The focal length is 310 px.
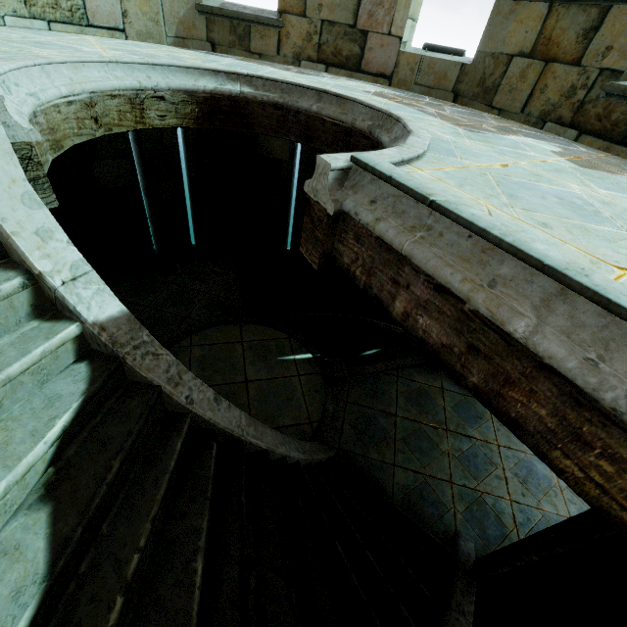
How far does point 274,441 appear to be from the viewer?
11.1 feet

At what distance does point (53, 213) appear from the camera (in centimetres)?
584

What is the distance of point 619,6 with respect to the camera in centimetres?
353

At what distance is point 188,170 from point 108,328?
243 inches

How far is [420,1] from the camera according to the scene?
5.42m

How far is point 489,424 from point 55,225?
22.7 feet

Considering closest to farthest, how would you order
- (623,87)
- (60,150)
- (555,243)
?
(555,243)
(60,150)
(623,87)

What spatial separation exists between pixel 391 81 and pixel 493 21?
5.63ft

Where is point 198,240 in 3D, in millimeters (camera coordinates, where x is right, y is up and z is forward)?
(-3032, 1923, 8258)

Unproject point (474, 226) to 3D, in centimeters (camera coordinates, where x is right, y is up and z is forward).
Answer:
(66, 36, 129)

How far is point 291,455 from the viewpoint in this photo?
140 inches

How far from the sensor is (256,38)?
5.88m

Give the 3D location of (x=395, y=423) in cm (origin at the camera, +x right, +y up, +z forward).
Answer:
(149, -201, 570)

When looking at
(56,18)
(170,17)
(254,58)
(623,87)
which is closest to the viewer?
(623,87)

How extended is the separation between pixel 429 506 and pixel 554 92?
6107 mm

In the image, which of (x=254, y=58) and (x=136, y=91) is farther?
(x=254, y=58)

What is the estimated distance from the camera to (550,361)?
1.09 metres

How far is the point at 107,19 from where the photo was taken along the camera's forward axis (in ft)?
16.5

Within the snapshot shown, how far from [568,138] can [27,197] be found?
19.0 feet

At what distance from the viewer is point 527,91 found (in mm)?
4531

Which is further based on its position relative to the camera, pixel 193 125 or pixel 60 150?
pixel 193 125

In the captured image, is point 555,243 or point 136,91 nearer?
point 555,243

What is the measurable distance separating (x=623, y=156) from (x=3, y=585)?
20.8ft
